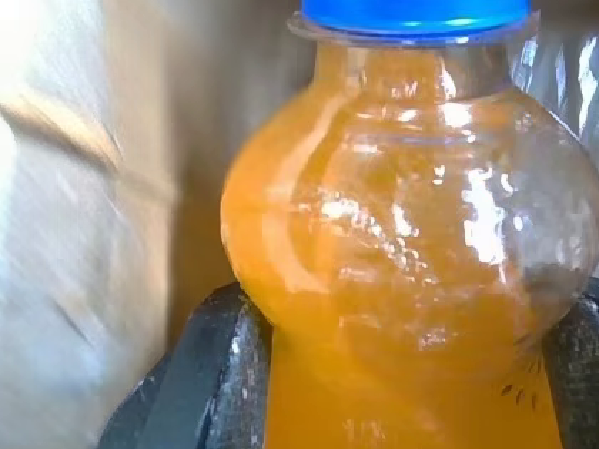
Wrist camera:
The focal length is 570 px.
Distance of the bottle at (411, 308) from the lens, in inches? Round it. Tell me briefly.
I'd estimate 3 in.
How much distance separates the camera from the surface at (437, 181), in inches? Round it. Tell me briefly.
Roughly 3 in.
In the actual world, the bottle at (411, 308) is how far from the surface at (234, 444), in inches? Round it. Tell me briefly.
Approximately 1 in.
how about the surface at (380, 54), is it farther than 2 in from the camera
yes
